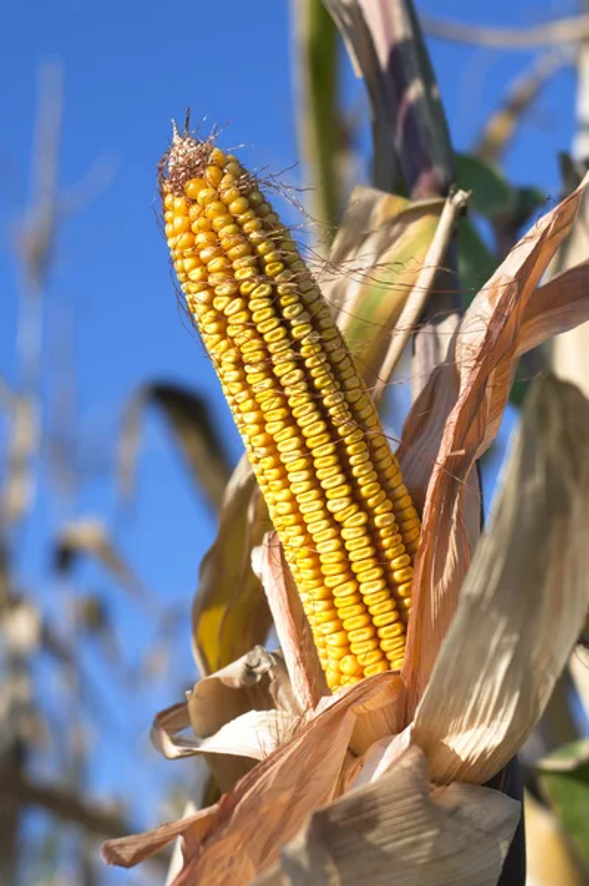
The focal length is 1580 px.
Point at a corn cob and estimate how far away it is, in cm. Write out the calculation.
Pixel: (297, 409)
Endpoints: (186, 135), (394, 666)
Apparent span = sqrt((394 - 186)**2 + (666 - 135)**2) = 570 px
True span ~ 17.8 cm
Distance = focal length * true span / apparent span = 1580 * 17.8 / 570 = 49.3 cm
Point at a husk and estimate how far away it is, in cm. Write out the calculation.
Pixel: (232, 579)
Endpoints: (217, 669), (247, 459)
Apparent span = sqrt((247 - 217)**2 + (669 - 459)**2) = 212 px
True span ~ 8.0 cm
Distance = focal length * true span / apparent span = 1580 * 8.0 / 212 = 59.6 cm
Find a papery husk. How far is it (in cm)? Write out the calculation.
Pixel: (269, 798)
Endpoints: (124, 866), (402, 688)
Apparent span = sqrt((402 - 124)**2 + (866 - 688)**2) = 330 px
True span ~ 9.7 cm
Distance = focal length * true span / apparent span = 1580 * 9.7 / 330 = 46.4 cm
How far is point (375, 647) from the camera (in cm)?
48.6
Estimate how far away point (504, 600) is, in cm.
42.2
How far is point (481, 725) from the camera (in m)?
0.45
